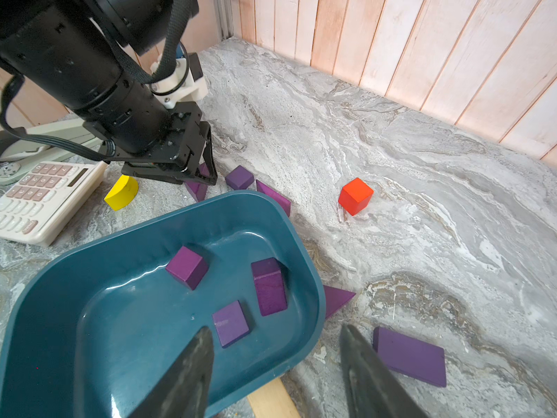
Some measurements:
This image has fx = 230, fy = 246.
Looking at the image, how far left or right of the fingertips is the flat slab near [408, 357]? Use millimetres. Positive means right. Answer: 121
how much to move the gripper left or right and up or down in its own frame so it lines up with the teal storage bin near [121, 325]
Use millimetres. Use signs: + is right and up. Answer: [-168, -129]
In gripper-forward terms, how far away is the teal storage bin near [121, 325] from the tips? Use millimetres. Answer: 105
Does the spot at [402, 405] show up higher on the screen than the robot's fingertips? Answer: no
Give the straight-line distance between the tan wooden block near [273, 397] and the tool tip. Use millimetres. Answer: 137
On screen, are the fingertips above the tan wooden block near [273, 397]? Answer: yes
